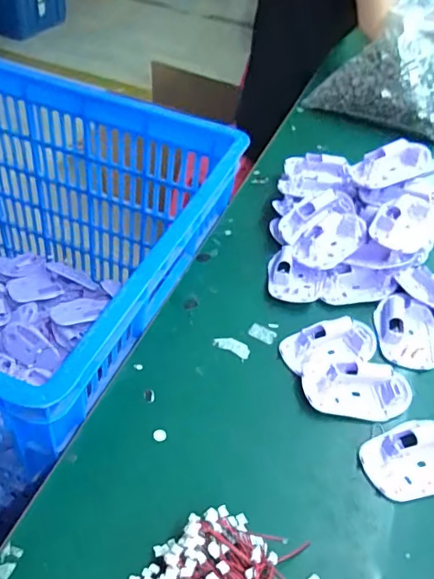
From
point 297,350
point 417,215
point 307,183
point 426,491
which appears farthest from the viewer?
point 307,183

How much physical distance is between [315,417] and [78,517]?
8.48 inches

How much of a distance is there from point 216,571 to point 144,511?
7.7 cm

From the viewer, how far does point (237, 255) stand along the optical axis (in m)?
0.583

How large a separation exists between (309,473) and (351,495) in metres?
0.035

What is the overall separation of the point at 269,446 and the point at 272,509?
2.14 inches

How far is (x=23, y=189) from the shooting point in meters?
0.818

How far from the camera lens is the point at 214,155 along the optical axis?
25.93 inches

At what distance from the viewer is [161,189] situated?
727 millimetres

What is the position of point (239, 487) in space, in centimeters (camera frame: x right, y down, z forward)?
(1.8, 15.6, 36.7)

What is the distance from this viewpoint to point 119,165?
0.717 m

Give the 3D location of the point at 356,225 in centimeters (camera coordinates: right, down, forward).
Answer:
(15.6, -6.9, 57.9)

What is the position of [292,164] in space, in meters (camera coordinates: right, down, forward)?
(0.100, -0.166, 0.699)

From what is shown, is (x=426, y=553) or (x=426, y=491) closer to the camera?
(x=426, y=553)

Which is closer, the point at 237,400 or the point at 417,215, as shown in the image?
the point at 237,400

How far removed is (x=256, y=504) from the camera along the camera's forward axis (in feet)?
1.176

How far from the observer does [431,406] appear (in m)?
0.451

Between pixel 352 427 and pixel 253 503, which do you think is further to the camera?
pixel 352 427

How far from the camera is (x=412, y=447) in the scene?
0.405 meters

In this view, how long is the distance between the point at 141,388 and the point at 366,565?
226mm

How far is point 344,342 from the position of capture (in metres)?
0.485

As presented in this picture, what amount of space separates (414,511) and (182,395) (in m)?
0.207

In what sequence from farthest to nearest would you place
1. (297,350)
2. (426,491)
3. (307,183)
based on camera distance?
1. (307,183)
2. (297,350)
3. (426,491)
